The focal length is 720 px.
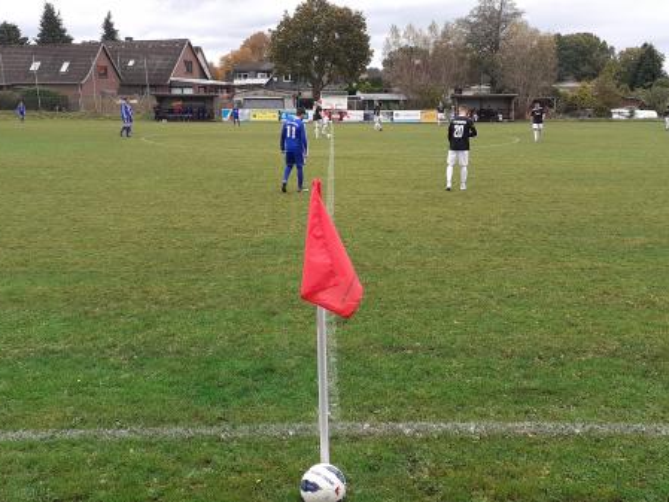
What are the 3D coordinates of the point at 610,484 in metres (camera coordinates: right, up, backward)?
(1.51, -1.28, -3.93)

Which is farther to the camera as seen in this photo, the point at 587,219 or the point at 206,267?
the point at 587,219

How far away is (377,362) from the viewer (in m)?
5.74

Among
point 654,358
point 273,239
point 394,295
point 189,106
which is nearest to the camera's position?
point 654,358

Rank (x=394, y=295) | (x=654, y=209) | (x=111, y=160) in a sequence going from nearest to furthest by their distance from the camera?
1. (x=394, y=295)
2. (x=654, y=209)
3. (x=111, y=160)

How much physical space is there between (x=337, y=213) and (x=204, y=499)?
9.18 metres

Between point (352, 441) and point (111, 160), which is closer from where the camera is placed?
point (352, 441)

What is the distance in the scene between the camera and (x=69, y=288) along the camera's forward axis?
8.07 m

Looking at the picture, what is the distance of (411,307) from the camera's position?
7.22 m

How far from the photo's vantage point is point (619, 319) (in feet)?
22.2

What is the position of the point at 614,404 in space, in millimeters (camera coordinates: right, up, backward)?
(1915, -1049, -4905)

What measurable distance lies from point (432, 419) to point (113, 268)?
5489 mm

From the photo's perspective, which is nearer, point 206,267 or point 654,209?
point 206,267

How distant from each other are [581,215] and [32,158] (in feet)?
60.8

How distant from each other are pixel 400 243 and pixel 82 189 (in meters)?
9.00

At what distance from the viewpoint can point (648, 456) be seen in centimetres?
424

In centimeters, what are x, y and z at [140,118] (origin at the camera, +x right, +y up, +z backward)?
(-1697, 1163, -6399)

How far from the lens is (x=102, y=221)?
1239cm

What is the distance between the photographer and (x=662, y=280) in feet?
26.7

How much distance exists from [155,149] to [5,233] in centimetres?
1795

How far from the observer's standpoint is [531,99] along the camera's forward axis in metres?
76.4

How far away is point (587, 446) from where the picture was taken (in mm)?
4372

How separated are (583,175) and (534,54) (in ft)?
210
